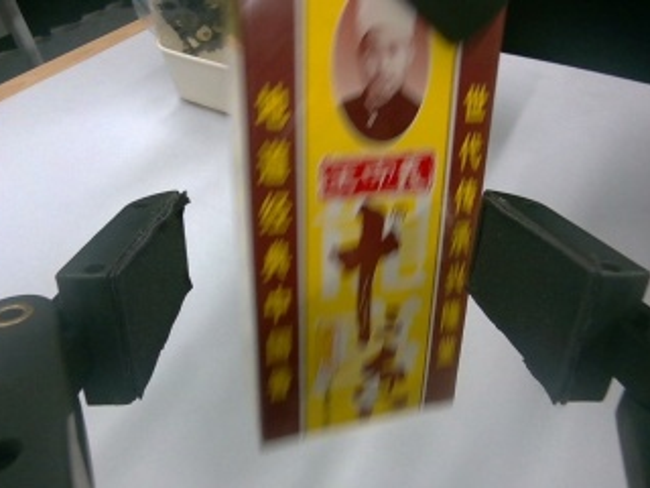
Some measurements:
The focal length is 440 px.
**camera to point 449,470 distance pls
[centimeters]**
Around 18.4 cm.

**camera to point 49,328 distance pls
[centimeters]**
Around 6.7 cm.

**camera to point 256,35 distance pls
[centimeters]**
Around 8.3 cm.

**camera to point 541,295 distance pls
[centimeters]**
Around 8.7 cm.

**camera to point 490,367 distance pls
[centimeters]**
Around 21.6 cm.

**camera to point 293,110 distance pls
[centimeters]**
Around 9.0 cm.

